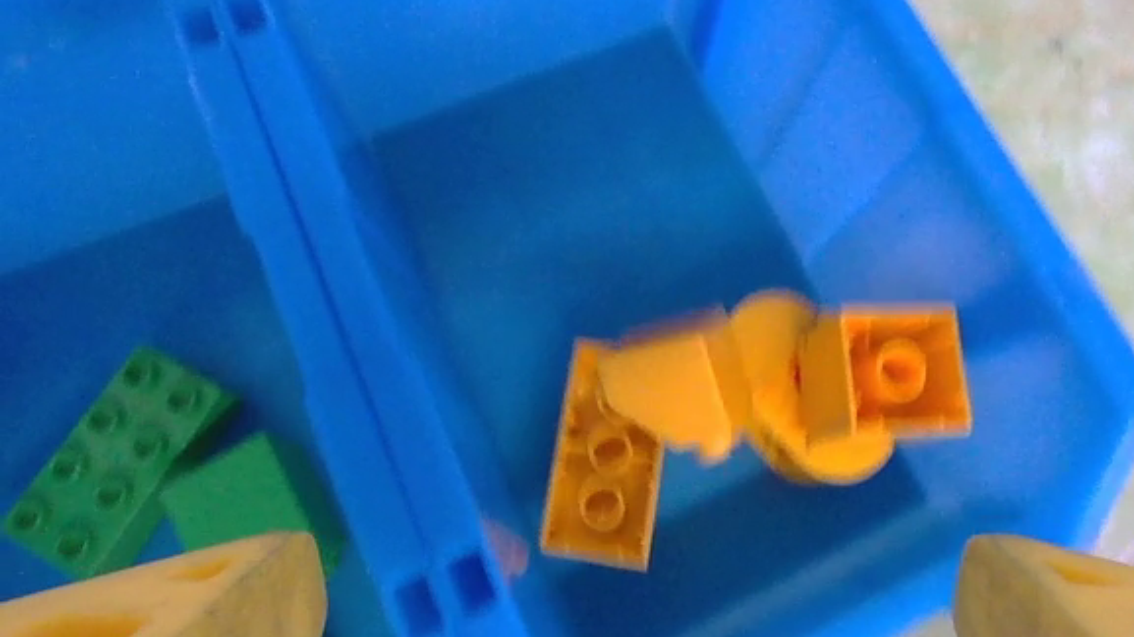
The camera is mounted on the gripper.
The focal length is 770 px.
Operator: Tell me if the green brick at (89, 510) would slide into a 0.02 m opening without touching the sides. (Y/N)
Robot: N
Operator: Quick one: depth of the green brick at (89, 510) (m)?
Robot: About 0.225 m
